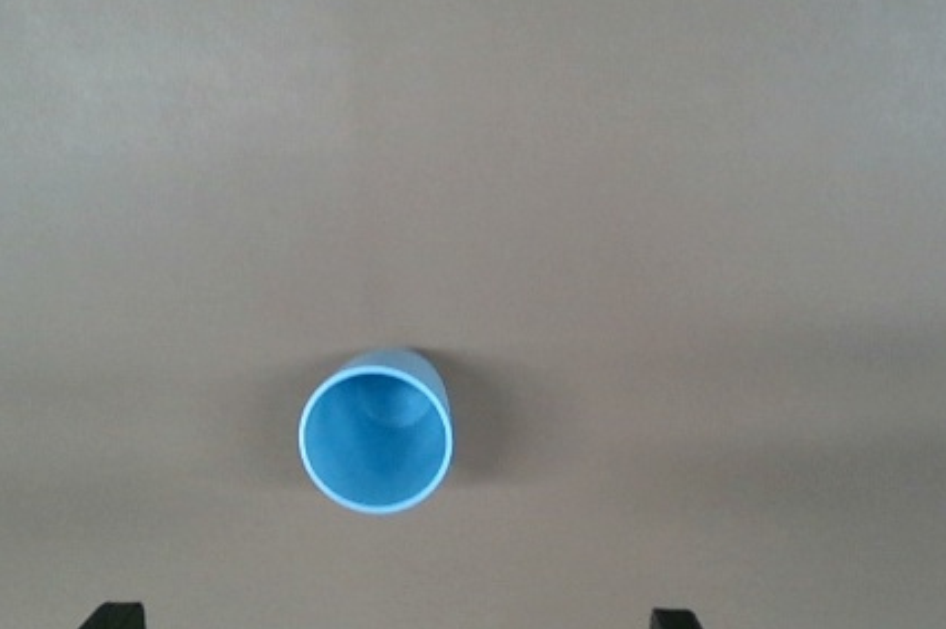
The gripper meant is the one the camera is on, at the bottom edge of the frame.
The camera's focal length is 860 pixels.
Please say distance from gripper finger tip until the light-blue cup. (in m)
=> It's 0.373 m.
